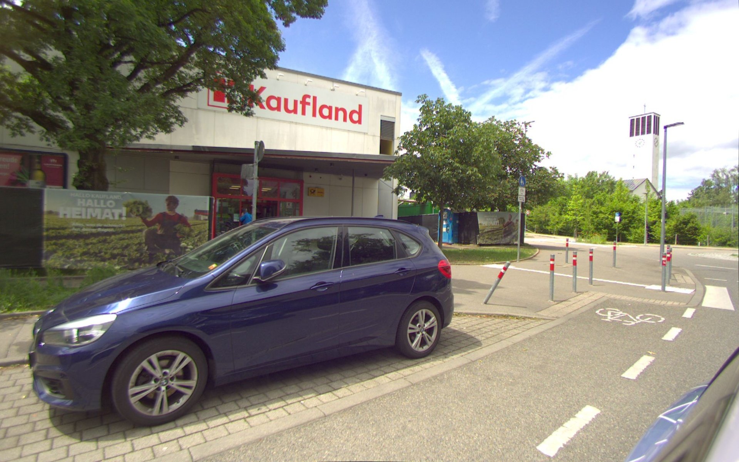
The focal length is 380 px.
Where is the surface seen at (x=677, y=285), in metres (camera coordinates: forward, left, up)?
(9.78, -8.00, -1.46)

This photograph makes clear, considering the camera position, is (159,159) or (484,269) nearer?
(484,269)

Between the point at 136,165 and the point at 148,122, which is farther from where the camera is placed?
the point at 136,165

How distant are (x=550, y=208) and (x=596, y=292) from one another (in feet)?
162

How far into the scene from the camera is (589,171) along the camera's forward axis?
186 feet

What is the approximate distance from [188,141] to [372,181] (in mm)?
11636

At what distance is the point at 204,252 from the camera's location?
444 cm

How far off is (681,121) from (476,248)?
9.31 m

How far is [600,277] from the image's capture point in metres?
11.0

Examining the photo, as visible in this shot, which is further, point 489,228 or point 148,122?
point 489,228

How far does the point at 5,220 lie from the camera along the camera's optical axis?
8501mm

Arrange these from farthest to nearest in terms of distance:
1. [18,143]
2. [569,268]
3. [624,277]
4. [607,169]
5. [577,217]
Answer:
[607,169]
[577,217]
[18,143]
[569,268]
[624,277]

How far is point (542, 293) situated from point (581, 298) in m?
0.74

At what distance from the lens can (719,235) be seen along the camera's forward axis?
37.1m

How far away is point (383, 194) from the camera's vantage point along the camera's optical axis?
26783 millimetres

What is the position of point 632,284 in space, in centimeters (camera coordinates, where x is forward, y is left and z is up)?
(988, -694, -144)

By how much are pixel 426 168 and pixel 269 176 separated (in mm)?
11811

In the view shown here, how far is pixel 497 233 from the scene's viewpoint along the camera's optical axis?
75.1 ft

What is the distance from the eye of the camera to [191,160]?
2152cm

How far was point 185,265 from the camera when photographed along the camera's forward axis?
11.3 feet

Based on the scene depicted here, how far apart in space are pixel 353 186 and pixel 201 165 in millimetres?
9471

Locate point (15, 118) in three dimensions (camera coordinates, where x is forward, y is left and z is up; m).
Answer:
(14.78, 13.51, 4.05)

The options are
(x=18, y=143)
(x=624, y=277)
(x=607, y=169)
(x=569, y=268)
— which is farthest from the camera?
(x=607, y=169)
